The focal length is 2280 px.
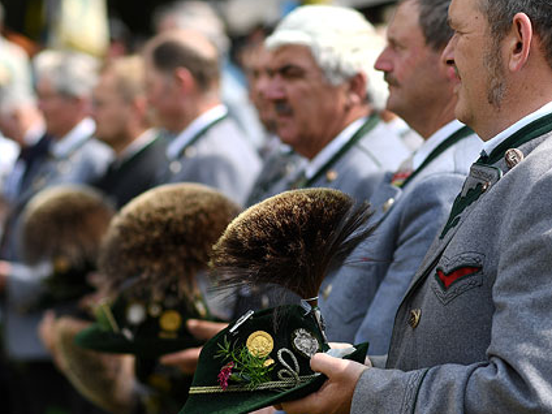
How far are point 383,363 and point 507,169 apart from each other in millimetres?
885

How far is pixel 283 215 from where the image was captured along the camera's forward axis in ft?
15.8

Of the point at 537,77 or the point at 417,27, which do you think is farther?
the point at 417,27

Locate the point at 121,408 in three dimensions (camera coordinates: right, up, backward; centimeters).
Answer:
(-59, -77, -874)

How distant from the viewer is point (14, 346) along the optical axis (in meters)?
11.3

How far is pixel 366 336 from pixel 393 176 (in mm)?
649

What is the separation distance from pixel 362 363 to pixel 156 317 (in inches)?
89.9

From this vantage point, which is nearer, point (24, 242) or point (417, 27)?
point (417, 27)

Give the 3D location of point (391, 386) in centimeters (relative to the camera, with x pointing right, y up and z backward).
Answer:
(21, -33, -422)

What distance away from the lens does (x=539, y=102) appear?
4.31 m

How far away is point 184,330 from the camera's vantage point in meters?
6.92

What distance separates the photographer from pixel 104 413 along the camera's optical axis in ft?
33.1

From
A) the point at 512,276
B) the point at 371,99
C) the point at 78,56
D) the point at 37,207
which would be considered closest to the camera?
the point at 512,276

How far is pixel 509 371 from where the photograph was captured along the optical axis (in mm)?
3909

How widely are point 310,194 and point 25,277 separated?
5.71m

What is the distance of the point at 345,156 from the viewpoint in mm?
7022

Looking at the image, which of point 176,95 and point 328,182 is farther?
point 176,95

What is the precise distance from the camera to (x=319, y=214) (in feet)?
15.9

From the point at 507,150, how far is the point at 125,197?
6054 mm

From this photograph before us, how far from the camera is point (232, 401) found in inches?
177

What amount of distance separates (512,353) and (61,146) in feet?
28.1

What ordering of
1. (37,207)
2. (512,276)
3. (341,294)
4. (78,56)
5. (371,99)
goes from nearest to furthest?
(512,276) < (341,294) < (371,99) < (37,207) < (78,56)

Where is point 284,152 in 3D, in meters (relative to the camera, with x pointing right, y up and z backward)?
(0.03, 0.20, -8.41)
